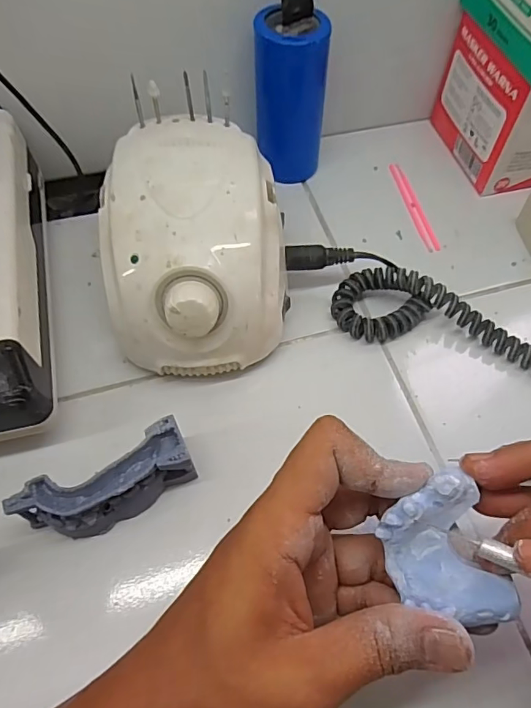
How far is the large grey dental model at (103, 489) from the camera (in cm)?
25.2
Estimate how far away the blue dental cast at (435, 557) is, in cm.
18.8
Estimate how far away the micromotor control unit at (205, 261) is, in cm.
29.2
